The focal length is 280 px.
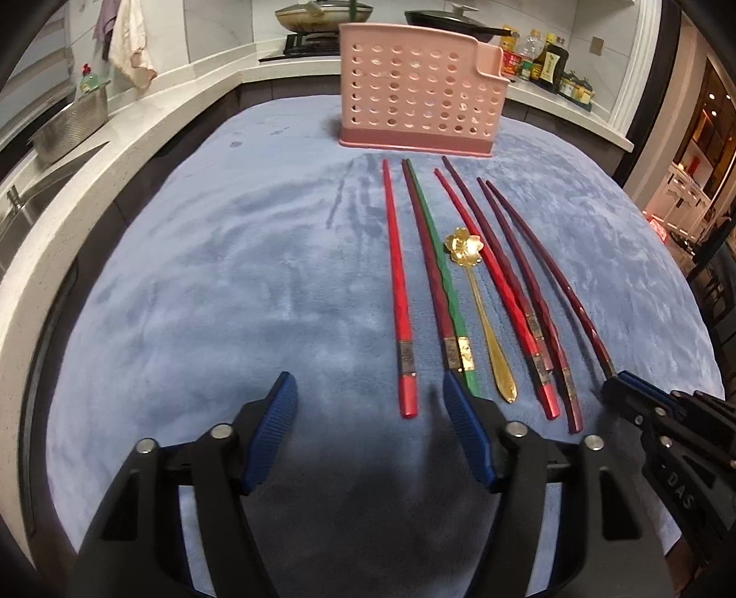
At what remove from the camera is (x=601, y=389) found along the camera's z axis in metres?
0.132

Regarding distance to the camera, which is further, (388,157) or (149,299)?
(388,157)

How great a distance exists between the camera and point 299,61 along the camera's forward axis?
0.499 metres

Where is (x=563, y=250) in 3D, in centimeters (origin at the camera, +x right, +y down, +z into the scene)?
(17.0, -4.3, 20.3)

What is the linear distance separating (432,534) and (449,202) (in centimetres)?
23.4

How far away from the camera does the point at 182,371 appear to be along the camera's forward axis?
0.423 feet

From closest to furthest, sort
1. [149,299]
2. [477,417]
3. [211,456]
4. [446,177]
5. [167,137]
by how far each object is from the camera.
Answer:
[211,456], [477,417], [149,299], [446,177], [167,137]

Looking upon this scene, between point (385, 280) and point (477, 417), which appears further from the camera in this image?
point (385, 280)

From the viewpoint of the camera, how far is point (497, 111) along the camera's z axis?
0.246m

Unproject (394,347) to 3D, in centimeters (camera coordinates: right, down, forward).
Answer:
(1.4, 2.5, 14.8)

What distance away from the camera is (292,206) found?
0.213m

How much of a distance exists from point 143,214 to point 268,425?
280mm

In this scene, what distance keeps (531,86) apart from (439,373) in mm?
1120

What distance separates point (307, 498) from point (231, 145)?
14.70 inches

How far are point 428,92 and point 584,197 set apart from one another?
226mm

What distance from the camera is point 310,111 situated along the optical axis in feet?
1.207

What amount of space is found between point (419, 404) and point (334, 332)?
0.191 ft

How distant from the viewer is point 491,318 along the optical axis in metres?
0.162

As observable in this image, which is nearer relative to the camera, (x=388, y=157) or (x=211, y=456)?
(x=211, y=456)

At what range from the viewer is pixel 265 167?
0.252 meters

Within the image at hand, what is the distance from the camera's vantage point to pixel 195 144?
15.15 inches

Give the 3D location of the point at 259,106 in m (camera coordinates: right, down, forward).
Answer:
(-0.201, -0.357, 0.410)

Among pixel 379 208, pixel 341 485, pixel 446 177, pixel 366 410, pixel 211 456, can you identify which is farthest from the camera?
pixel 446 177
